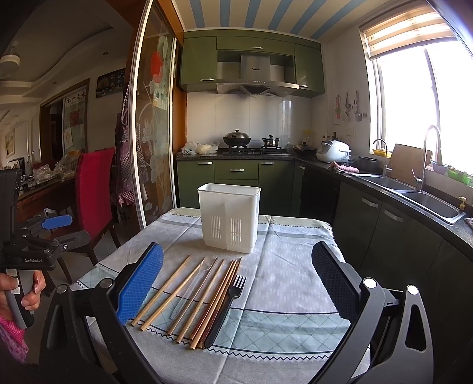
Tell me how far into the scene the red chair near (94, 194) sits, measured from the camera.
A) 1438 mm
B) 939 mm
B
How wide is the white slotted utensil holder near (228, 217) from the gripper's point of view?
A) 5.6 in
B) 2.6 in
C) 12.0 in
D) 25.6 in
A
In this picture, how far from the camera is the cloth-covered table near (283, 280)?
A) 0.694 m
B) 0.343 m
B
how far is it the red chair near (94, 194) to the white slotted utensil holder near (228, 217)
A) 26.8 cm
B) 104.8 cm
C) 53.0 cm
B
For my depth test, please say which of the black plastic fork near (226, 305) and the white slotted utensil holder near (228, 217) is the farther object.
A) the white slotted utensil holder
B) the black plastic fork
A
